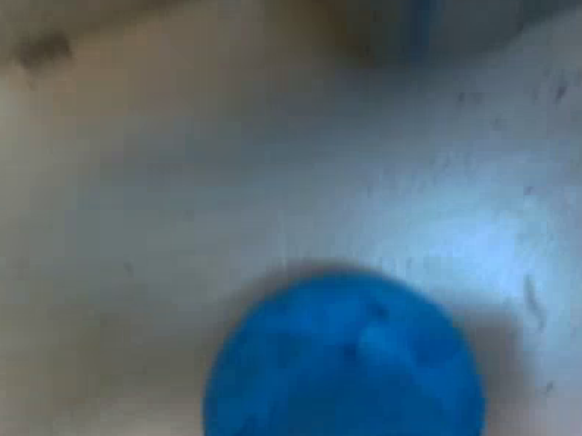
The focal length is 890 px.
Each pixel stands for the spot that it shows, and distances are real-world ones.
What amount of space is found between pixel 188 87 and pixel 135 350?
48 mm

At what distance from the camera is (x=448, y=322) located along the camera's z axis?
15.7 centimetres

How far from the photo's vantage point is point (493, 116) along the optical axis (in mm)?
162

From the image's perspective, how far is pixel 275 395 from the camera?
13.9 centimetres

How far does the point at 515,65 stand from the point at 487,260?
0.035 m

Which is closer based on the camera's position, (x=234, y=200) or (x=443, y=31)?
(x=443, y=31)

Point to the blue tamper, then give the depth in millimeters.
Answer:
(341, 388), 130 millimeters

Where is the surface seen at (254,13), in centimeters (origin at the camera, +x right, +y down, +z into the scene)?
(-0.6, -3.5, 15.8)

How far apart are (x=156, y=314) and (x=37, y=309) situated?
21mm

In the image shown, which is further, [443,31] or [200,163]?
[200,163]

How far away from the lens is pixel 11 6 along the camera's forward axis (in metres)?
0.124

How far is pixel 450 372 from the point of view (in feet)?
0.482

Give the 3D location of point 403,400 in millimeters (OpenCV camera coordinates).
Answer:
(16, 26, 124)

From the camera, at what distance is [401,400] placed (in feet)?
0.406

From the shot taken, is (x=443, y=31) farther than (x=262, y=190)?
No

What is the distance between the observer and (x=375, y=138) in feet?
0.528

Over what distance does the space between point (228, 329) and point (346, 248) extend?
0.085 ft

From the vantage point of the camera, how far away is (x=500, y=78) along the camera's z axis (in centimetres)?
16.2
